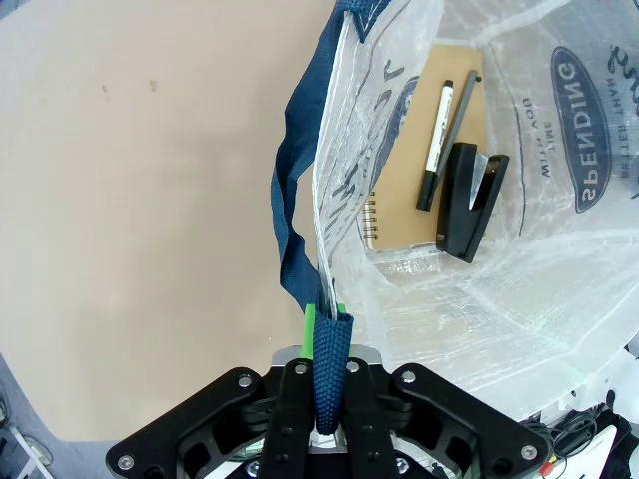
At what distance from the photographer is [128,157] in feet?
1.084

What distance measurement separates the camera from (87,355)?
0.377 metres

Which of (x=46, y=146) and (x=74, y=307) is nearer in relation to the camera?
(x=46, y=146)

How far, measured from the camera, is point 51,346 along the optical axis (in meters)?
0.370

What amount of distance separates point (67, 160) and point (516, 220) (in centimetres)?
49.6

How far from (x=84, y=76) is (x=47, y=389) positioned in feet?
1.380

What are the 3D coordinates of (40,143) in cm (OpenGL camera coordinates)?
(-31.5, 11.4, -31.2)

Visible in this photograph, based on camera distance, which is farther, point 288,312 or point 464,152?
point 288,312

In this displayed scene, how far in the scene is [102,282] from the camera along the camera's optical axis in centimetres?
35.8

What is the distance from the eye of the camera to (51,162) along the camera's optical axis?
1.047ft

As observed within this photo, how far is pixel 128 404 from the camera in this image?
40.0cm

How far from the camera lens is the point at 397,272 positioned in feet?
1.197

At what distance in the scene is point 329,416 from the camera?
0.102 m

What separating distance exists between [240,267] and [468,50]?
343 mm

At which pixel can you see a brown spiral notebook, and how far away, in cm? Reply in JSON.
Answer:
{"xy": [409, 200], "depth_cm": 36.9}

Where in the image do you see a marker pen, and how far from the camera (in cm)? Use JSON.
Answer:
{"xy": [436, 139], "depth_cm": 34.8}

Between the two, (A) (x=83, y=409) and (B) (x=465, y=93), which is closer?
(B) (x=465, y=93)

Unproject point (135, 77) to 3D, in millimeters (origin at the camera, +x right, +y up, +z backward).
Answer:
(-188, 171, -311)

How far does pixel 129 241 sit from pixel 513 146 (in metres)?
0.427

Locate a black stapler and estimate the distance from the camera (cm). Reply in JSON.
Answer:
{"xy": [466, 202], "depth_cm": 33.1}
